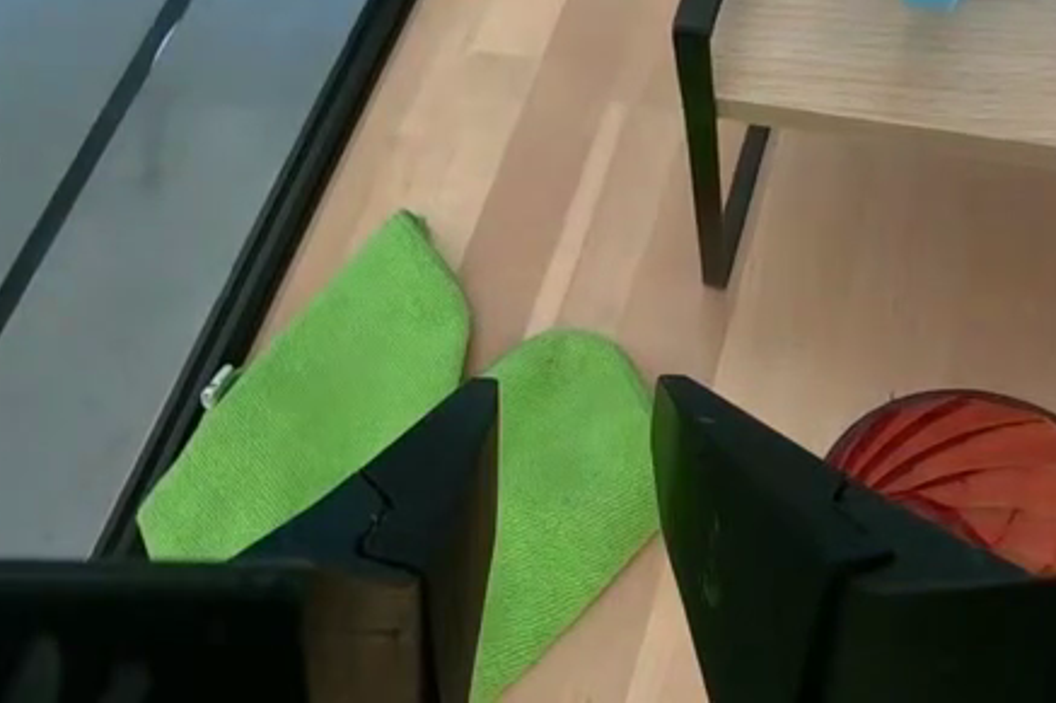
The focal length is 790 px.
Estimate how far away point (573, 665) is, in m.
0.328
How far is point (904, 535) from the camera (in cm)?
6.3
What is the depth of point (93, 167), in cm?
187.7
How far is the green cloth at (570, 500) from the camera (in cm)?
34.8
